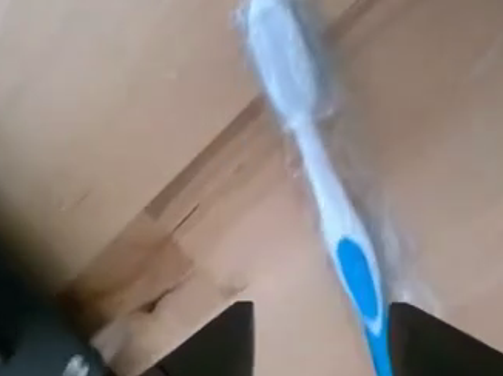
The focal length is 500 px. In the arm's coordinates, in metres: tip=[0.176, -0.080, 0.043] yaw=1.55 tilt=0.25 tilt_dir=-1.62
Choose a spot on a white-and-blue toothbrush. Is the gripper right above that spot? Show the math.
White-and-blue toothbrush: at (313, 162)
Going straight down, the gripper lands at: (354, 240)
Gap right in the image ~ -0.014 m
Gap up in the image ~ 0.026 m
Image right, in the arm's axes = (cos(yaw), sin(yaw)) = (cos(1.55), sin(1.55)) = (0.021, 1.000)
Image up, in the arm's axes = (-sin(yaw), cos(yaw)) = (-1.000, 0.021)
Move = gap right * image right + gap up * image up = -0.014 * (0.021, 1.000) + 0.026 * (-1.000, 0.021) = (-0.026, -0.013) m
New position = tip + move = (0.176, -0.080) + (-0.026, -0.013) = (0.150, -0.093) m
Distance to move = sqrt((-0.026)**2 + (-0.013)**2) = 0.029 m
Lined up (within 0.02 m)? 0.029 >= 0.02, so no
